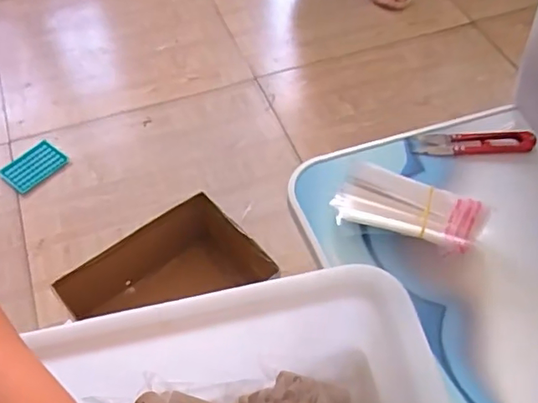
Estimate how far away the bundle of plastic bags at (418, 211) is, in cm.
41.2
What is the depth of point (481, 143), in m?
0.460
